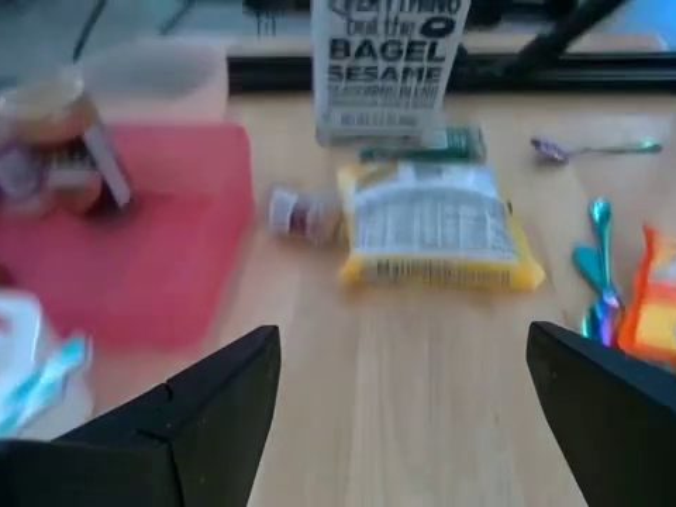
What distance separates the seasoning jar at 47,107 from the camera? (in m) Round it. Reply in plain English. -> The estimated depth of the seasoning jar at 47,107 from the camera is 0.32 metres.
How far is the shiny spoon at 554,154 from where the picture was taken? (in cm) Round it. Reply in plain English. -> The shiny spoon at 554,154 lies at roughly 43 centimetres from the camera.
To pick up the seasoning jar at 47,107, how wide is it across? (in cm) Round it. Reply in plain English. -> To grasp the seasoning jar at 47,107, the gripper must open about 5 centimetres.
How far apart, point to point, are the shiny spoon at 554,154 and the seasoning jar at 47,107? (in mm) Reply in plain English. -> In the real scene, the shiny spoon at 554,154 and the seasoning jar at 47,107 are separated by 416 millimetres, point to point.
